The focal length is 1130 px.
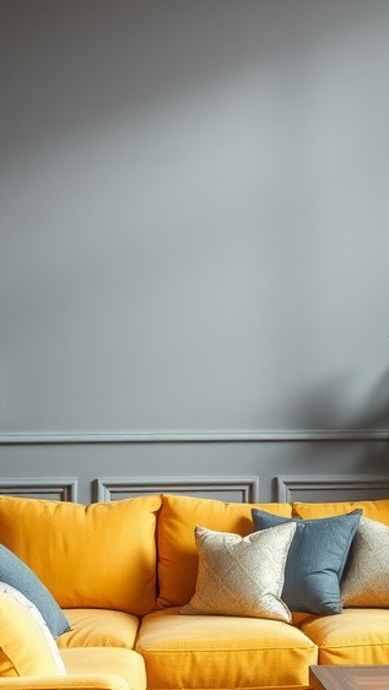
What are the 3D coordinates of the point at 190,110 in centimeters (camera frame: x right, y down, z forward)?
(-1, -96, 469)

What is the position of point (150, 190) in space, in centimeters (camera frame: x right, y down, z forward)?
(-18, -63, 466)

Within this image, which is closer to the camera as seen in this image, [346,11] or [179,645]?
[179,645]

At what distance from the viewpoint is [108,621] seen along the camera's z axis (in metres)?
3.68

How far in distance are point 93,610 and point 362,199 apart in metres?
2.03

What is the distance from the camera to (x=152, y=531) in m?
4.10

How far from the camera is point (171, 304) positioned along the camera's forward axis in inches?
182

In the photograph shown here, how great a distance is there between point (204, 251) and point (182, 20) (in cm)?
96

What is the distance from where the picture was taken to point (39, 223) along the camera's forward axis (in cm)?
463

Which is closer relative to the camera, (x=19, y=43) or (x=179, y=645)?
(x=179, y=645)

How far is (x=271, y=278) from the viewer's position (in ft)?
15.3

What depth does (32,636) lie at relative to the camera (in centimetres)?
229

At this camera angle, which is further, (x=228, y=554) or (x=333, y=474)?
(x=333, y=474)

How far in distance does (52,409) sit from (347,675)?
1973 millimetres

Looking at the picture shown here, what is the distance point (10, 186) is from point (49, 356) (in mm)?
704

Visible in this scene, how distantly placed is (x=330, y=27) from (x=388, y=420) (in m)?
1.65

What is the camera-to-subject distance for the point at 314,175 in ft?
15.4

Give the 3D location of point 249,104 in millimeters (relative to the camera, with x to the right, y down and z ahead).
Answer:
(229, -990, 4709)

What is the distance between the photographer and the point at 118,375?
4609mm

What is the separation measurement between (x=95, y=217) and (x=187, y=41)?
0.82 metres

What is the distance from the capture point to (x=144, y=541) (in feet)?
13.3
